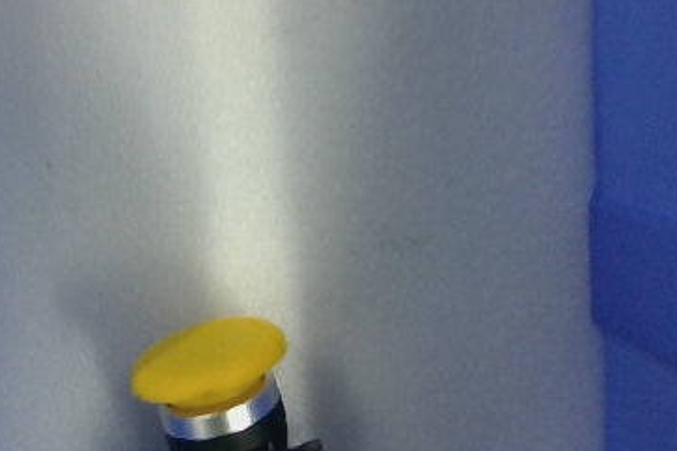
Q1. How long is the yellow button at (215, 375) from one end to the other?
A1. about 4 cm

